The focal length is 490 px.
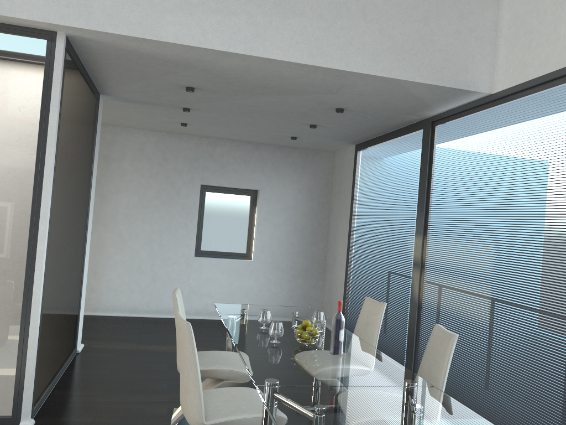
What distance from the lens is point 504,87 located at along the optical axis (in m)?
3.84

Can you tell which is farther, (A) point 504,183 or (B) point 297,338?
(A) point 504,183

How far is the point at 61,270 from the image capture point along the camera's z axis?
3.98 m

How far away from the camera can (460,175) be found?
4.37 meters

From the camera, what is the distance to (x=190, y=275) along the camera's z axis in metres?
7.27

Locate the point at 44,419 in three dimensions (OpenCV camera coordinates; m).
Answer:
(-1.68, 1.46, 3.45)

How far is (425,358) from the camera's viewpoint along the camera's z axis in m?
3.01

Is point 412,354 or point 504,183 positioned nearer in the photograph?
point 504,183

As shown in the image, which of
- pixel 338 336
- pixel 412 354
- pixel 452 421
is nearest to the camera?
pixel 452 421

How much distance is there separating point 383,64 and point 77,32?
222 cm

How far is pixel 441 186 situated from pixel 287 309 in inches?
72.6

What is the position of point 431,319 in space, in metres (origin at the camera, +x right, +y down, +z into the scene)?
(1.40, 1.01, 4.61)

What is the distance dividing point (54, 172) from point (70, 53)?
3.01 feet

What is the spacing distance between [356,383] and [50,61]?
2.88 meters

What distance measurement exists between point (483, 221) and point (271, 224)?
402 centimetres

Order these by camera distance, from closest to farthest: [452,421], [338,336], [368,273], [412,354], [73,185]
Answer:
[452,421] < [338,336] < [73,185] < [412,354] < [368,273]

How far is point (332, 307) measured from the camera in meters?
7.25

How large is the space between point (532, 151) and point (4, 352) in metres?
3.91

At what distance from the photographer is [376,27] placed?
12.3 ft

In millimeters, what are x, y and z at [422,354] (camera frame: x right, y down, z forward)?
(1333, 1360, 4683)

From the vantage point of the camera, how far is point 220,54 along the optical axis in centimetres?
357

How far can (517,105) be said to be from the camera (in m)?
3.72

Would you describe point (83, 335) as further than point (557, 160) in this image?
Yes
